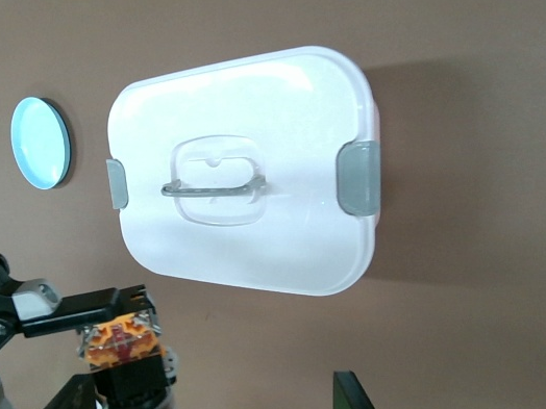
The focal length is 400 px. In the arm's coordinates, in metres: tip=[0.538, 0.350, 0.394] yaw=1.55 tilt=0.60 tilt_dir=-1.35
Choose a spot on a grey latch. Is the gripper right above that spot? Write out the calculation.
Grey latch: pixel (357, 161)
Going straight down, the gripper lands at: (410, 213)
Offset right in the image: about -0.019 m
Offset up in the image: about 0.071 m
Image right, in the arm's axes = (cos(yaw), sin(yaw)) = (cos(1.55), sin(1.55)) = (0.021, 1.000)
Image up, in the arm's axes = (-sin(yaw), cos(yaw)) = (-1.000, 0.021)
Move = offset right * image right + offset up * image up = -0.019 * (0.021, 1.000) + 0.071 * (-1.000, 0.021) = (-0.071, -0.018) m
Goal = tip + move = (0.538, 0.350) + (-0.071, -0.018) = (0.467, 0.332) m
Distance to move = sqrt((-0.071)^2 + (-0.018)^2) = 0.073 m
Lined up (within 0.02 m)? 0.073 >= 0.02, so no
